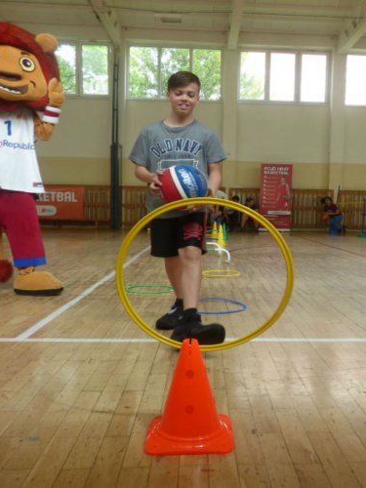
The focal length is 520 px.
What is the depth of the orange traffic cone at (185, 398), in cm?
171.1
